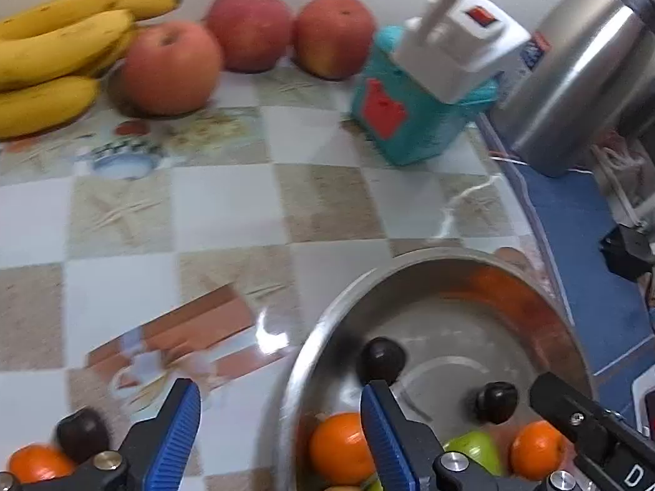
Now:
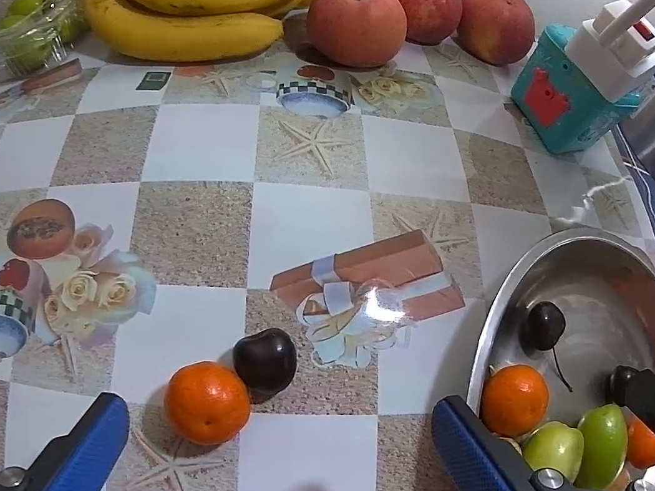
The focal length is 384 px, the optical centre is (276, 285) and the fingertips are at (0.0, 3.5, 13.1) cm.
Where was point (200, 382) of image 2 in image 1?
[27, 464]
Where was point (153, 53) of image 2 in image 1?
out of view
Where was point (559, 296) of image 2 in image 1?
[406, 323]
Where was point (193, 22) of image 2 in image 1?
[13, 97]
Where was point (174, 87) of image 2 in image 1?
[2, 167]
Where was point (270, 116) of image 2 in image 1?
[82, 187]
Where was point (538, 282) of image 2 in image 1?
[375, 314]
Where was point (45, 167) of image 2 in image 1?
out of view
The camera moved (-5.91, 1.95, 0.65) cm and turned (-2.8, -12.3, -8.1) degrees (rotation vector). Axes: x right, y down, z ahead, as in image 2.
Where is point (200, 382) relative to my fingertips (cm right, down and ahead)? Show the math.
In image 1: (27, 464)
Lens distortion: too large to triangulate
Depth by eye ≈ 14.6 cm
Right of the camera ≈ -3.0 cm
Down from the camera ≈ 3.8 cm
From the fingertips = (right, down, depth) − fingertips = (-3.0, 3.8, 14.6) − (0.0, 3.5, 13.1) = (-3.0, 0.3, 1.5) cm
Between the fingers? maybe
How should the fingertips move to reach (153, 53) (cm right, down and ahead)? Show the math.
In image 1: out of view, so can't triangulate
Depth by eye ≈ 22.9 cm
Right of the camera ≈ -8.9 cm
Down from the camera ≈ -16.7 cm
From the fingertips = (right, down, depth) − fingertips = (-8.9, -16.7, 22.9) − (0.0, 3.5, 13.1) = (-8.9, -20.2, 9.8) cm
Between the fingers? no
